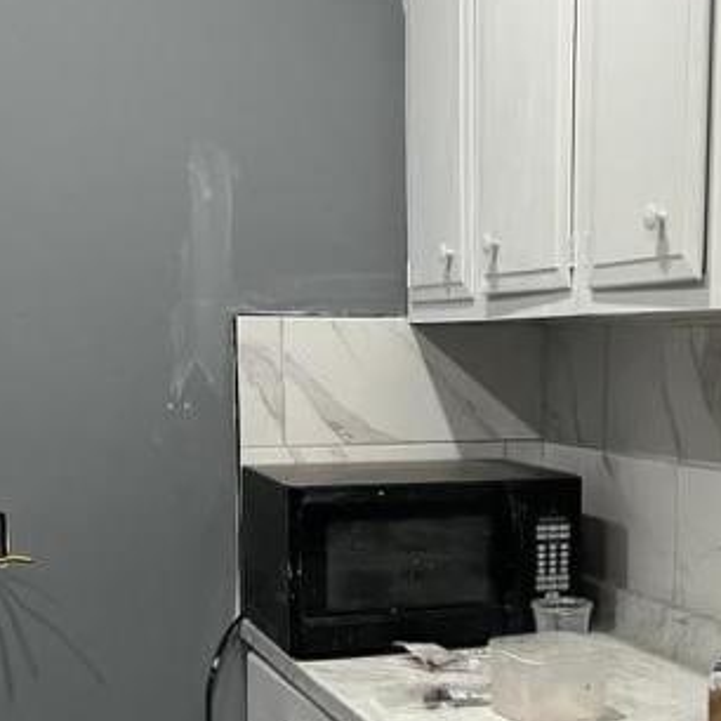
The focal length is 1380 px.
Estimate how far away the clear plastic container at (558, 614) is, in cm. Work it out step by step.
Endpoints: (532, 613), (592, 614)
Actual span ≈ 10.6 cm
Span in pixels = √((592 - 532)² + (614 - 613)²) = 60 px
Distance from the camera = focal length · actual span / span in pixels = 1380 · 10.6 / 60 = 243.8 cm
